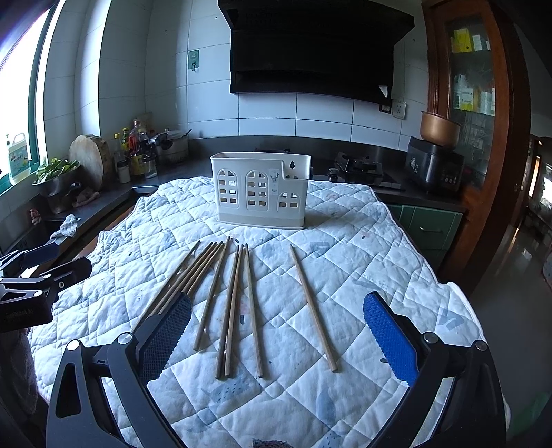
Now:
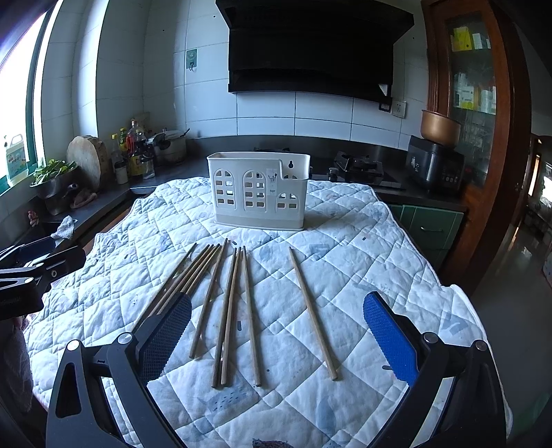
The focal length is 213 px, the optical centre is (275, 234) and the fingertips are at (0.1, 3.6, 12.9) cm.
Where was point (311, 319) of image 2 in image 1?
[311, 313]
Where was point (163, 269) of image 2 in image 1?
[167, 265]
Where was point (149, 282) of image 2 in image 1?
[154, 278]
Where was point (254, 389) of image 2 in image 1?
[256, 381]
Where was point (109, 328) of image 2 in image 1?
[114, 322]
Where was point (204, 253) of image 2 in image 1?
[207, 250]
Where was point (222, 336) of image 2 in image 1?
[226, 330]
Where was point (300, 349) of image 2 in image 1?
[301, 341]
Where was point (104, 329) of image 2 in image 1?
[109, 324]
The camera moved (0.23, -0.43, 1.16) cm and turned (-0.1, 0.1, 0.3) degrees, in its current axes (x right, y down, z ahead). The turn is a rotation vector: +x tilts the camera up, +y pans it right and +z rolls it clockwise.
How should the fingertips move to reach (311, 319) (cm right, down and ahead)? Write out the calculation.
In image 1: (311, 313)
Lens distortion: small
Without the rotation = (311, 313) rotated by (0.1, -0.1, -0.3) degrees = (311, 312)
Parallax in y = 312 - 319 = -7 px, too small to triangulate
Depth: about 25.0 cm
Right of the camera: about 4.6 cm
Down from the camera: about 10.7 cm
From the fingertips = (right, down, depth) - fingertips = (4.6, 10.7, 25.0) - (0.1, 3.6, 12.9) = (4.5, 7.1, 12.1) cm
Is that point where the fingertips would close? no
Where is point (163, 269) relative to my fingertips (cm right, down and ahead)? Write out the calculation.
In image 1: (167, 265)
Lens distortion: too large to triangulate
Depth: about 31.9 cm
Right of the camera: about -18.8 cm
Down from the camera: about 5.8 cm
From the fingertips = (right, down, depth) - fingertips = (-18.8, 5.8, 31.9) - (0.1, 3.6, 12.9) = (-18.9, 2.2, 19.0) cm
Is that point where the fingertips would close? no
